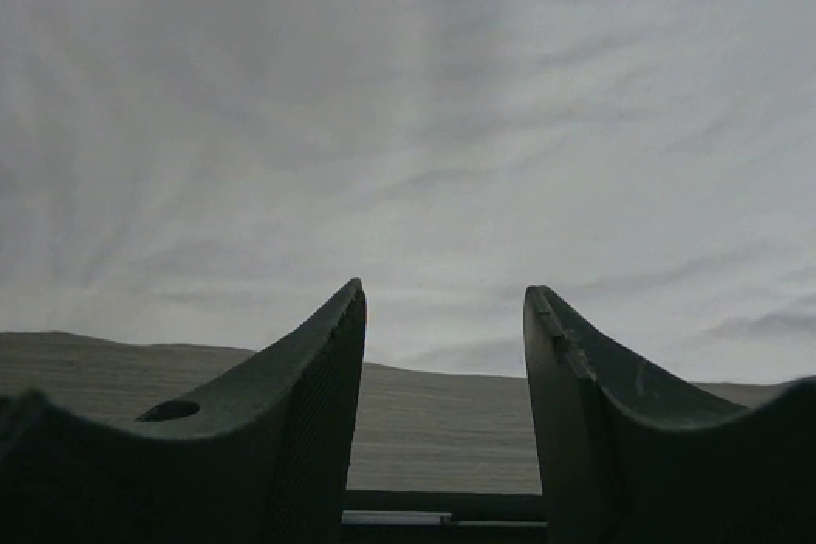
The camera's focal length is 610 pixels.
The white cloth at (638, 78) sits 21.2 centimetres from the camera.
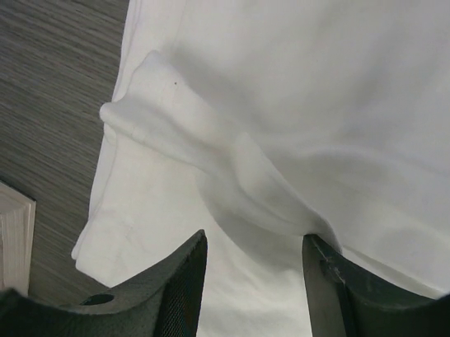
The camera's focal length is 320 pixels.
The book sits 20.2 centimetres from the camera.
